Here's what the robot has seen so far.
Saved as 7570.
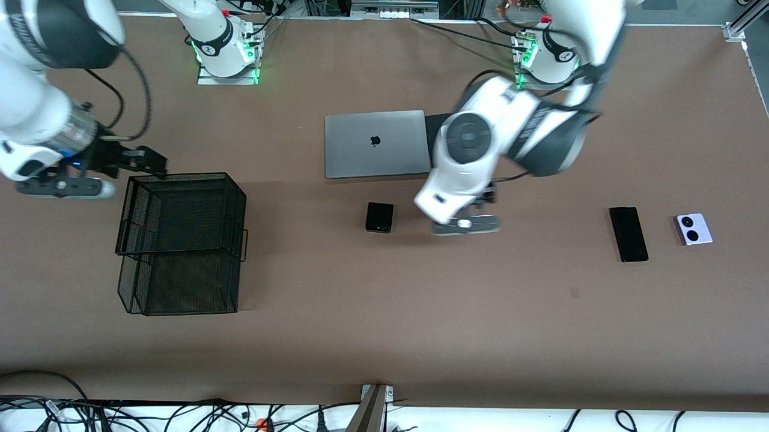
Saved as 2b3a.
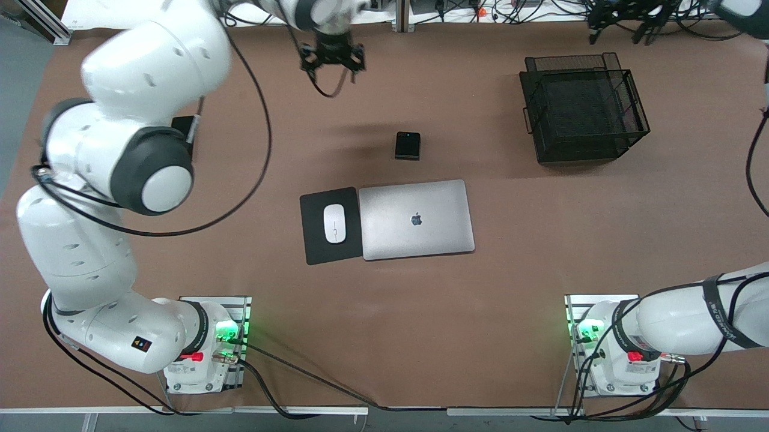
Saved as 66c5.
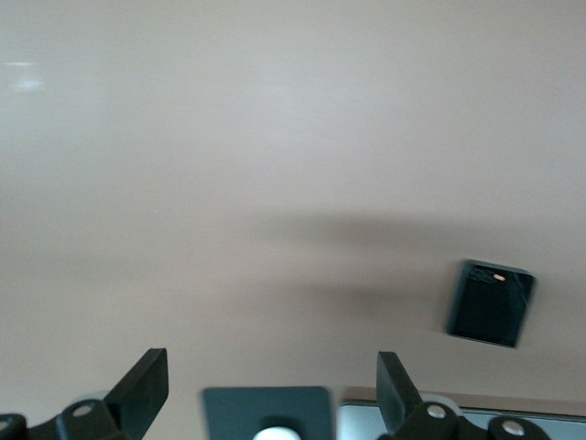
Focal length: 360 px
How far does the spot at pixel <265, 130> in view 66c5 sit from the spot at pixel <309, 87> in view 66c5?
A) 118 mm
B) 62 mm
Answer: B
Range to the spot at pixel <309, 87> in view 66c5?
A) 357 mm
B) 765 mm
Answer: A
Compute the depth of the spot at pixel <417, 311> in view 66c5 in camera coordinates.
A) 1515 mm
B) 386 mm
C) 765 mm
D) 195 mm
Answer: B
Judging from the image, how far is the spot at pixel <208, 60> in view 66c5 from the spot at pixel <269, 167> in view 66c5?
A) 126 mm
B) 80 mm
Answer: A
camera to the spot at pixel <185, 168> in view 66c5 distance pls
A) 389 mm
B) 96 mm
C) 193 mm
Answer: A
